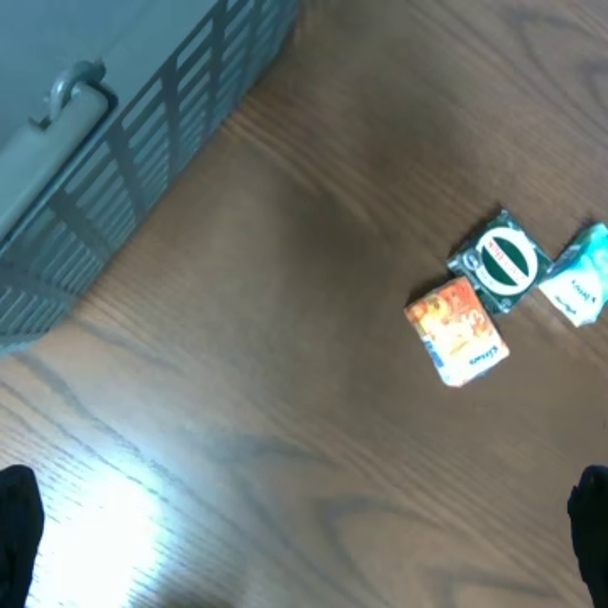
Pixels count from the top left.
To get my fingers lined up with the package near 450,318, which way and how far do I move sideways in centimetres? right 11.6 cm
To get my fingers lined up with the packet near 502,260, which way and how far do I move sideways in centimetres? right 16.4 cm
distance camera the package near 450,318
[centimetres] 42.8 cm
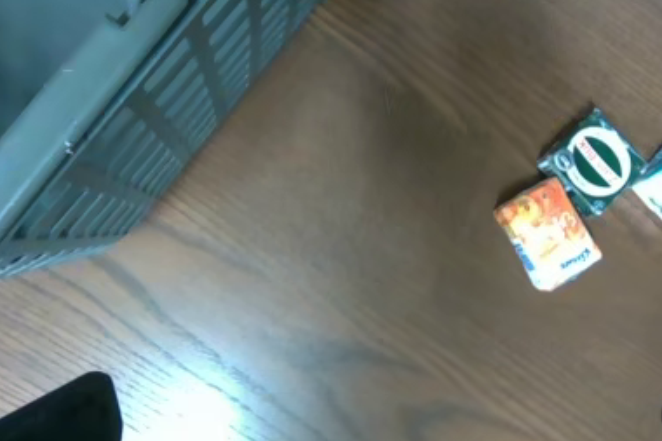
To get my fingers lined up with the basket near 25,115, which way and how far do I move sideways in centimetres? left 11.3 cm
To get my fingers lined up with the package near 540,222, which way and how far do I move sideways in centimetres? right 11.6 cm
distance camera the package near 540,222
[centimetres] 42.8 cm
